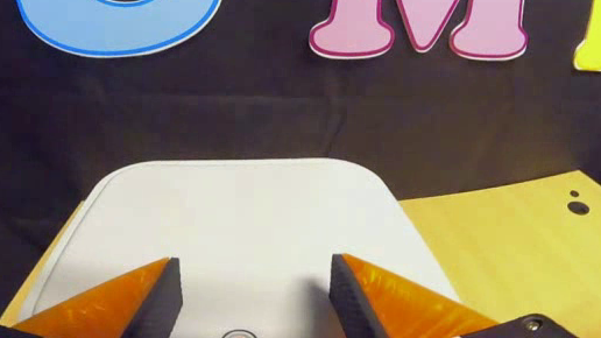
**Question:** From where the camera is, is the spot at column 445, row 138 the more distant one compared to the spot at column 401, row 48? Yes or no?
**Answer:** yes

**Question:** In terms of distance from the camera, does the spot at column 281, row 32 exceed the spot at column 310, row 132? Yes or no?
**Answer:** no

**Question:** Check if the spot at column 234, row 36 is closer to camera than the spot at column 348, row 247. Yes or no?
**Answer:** no

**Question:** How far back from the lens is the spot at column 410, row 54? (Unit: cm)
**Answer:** 48.7

